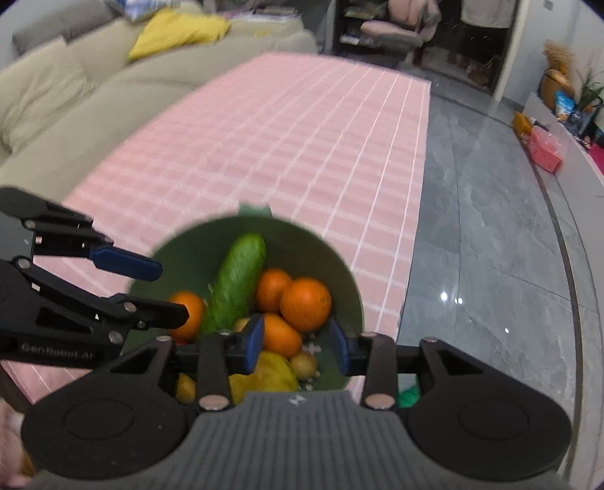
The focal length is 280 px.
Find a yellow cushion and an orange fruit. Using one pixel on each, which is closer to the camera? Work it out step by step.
Yellow cushion: at (170, 28), depth ≈ 91.5 cm
Orange fruit: at (305, 305), depth ≈ 23.2 cm
Depths: 23.2 < 91.5
Answer: orange fruit
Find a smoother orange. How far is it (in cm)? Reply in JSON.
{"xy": [273, 281], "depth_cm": 26.0}
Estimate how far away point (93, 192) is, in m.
0.40
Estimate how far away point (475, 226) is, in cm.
92.0
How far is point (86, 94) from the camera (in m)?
0.69
